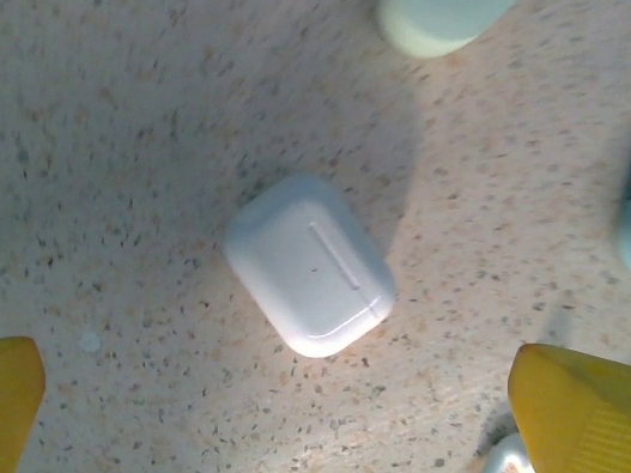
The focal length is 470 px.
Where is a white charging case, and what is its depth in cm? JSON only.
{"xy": [307, 261], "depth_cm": 15.2}
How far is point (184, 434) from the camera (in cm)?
16.9
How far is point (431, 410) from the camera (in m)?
0.18
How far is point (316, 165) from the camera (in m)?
0.17
